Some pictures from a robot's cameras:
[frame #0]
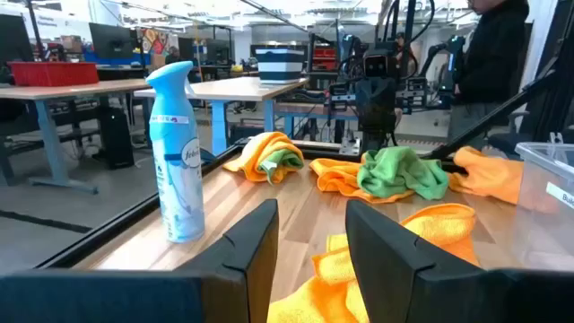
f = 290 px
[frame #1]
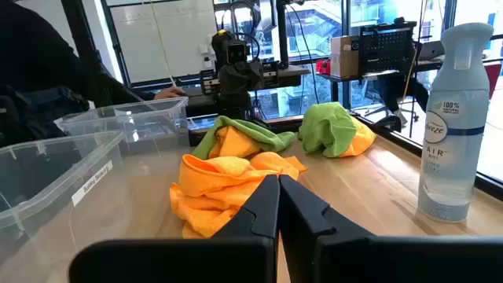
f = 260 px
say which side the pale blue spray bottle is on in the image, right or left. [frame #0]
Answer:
Left.
